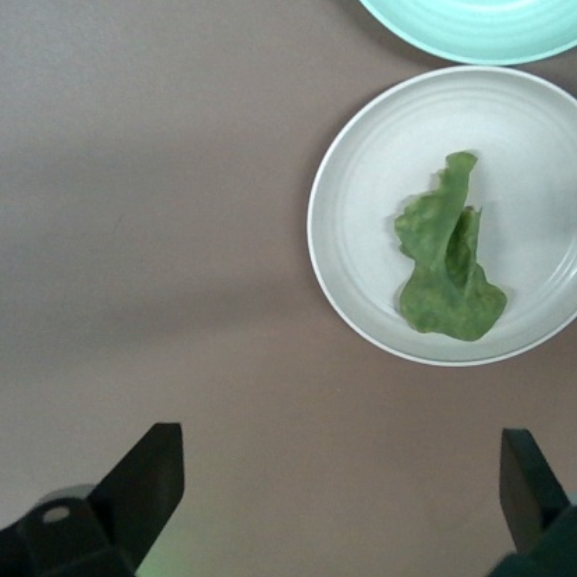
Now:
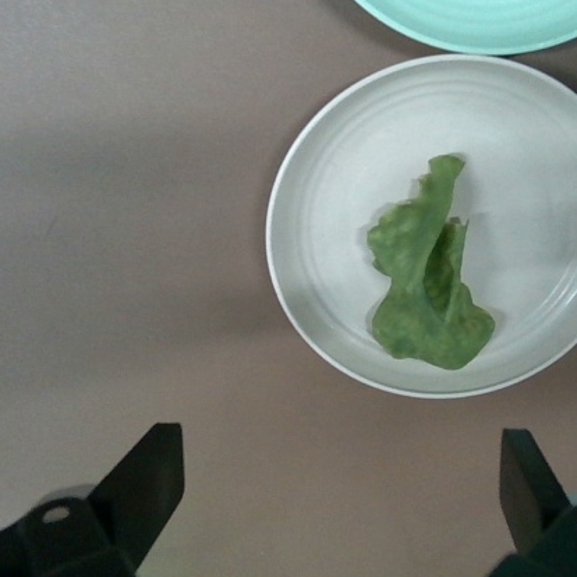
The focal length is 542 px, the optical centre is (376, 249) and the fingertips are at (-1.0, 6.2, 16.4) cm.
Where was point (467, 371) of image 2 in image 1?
[484, 341]
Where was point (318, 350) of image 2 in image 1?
[352, 325]
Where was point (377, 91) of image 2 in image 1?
[400, 98]
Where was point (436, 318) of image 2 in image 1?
[457, 292]
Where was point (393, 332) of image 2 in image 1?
[418, 307]
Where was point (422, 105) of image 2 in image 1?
[440, 109]
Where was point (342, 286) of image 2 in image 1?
[371, 269]
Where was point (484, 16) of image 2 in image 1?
[491, 32]
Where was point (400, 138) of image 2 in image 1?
[421, 138]
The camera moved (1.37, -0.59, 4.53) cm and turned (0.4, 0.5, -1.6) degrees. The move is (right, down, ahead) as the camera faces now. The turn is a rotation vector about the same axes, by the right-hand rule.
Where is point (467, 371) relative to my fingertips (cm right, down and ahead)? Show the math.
Match in image 1: (484, 341)
Lens distortion: small
Corrected for the turn = (484, 341) rotated by (-0.4, -0.5, 1.6) degrees = (477, 348)
Disparity in y = 348 - 371 = -23 px
Pixels from centre = 348 - 249 = 99 px
Depth = (focal length · move down - pixels from centre · move ahead) / disparity = (542 · (-0.59) - 99 · 4.53) / (-23) = (-319.78 - 448.47) / (-23) = -768.25 / (-23) = 33.4 cm
Right of the camera = (x - centre x) · depth / focal length = (467 - 376) · 33.4 / 542 = 5.6 cm
Down from the camera = (y - centre y) · depth / focal length = (371 - 249) · 33.4 / 542 = 7.5 cm
Offset = (right, down, depth) - fingertips = (5.6, 7.5, 33.4) - (-1.0, 6.2, 16.4) = (6.6, 1.3, 17.0) cm
Between the fingers? no
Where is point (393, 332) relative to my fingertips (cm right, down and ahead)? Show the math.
Match in image 1: (418, 307)
Lens distortion: small
Corrected for the turn = (418, 307) rotated by (-0.4, -0.5, 1.6) degrees = (412, 312)
Disparity in y = 312 - 332 = -20 px
Pixels from centre = 312 - 249 = 63 px
Depth = (focal length · move down - pixels from centre · move ahead) / disparity = (542 · (-0.59) - 63 · 4.53) / (-20) = (-319.78 - 285.39) / (-20) = -605.17 / (-20) = 30.3 cm
Right of the camera = (x - centre x) · depth / focal length = (393 - 376) · 30.3 / 542 = 1.0 cm
Down from the camera = (y - centre y) · depth / focal length = (332 - 249) · 30.3 / 542 = 4.6 cm
Offset = (right, down, depth) - fingertips = (1.0, 4.6, 30.3) - (-1.0, 6.2, 16.4) = (2.0, -1.6, 13.9) cm
Between the fingers? no
